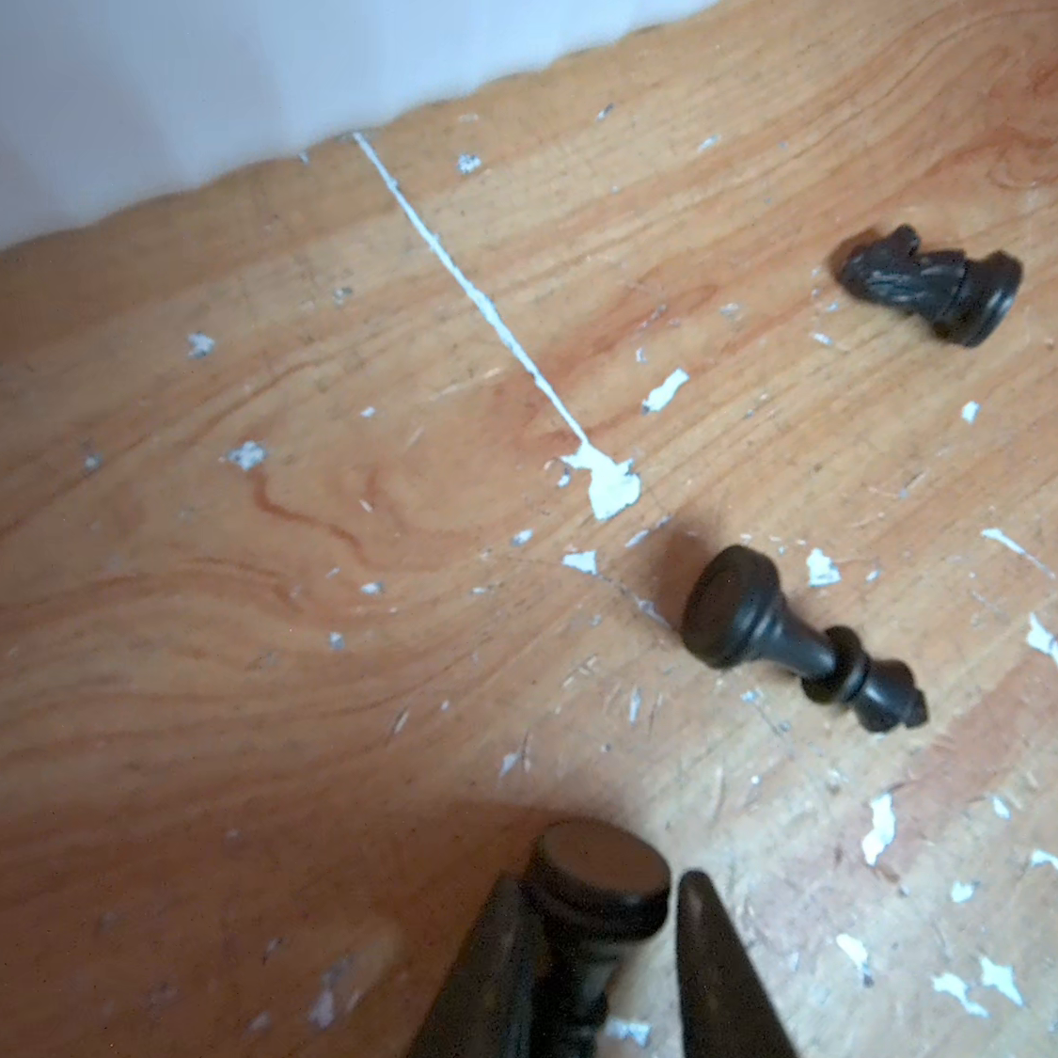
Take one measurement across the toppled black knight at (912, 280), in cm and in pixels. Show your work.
Physical size: about 3.5 cm
Edge pixels: (835, 258), (1010, 308)
Apparent size = sqrt((1010 - 835)^2 + (308 - 258)^2) = 182 px
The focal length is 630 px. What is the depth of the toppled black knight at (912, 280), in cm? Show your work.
Depth = focal length * physical size / apparent size = 630 * 3.5 / 182 = 12.1 cm
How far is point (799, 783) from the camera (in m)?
0.11
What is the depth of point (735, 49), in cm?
13.5
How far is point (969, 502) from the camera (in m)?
0.13
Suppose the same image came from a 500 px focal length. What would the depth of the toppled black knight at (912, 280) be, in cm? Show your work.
Depth = focal length * physical size / apparent size = 500 * 3.5 / 182 = 9.6 cm
